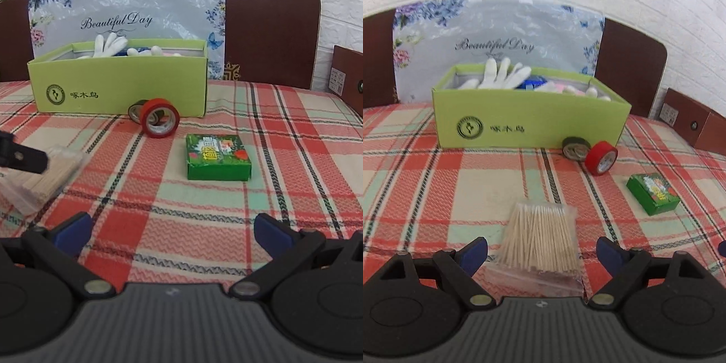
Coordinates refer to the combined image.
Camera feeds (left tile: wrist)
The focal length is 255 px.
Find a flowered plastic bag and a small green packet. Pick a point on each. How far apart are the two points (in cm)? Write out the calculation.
Flowered plastic bag: pixel (123, 16), depth ~ 49.3 cm
Small green packet: pixel (217, 156), depth ~ 24.3 cm
Difference in the image plane ~ 33.6 cm
Depth difference = 49.3 - 24.3 = 25.0 cm
Total distance = sqrt(difference in the image plane**2 + depth difference**2) = sqrt(33.6**2 + 25.0**2) = 41.9 cm
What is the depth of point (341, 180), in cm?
23.5
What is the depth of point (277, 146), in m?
0.295
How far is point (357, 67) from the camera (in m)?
0.364
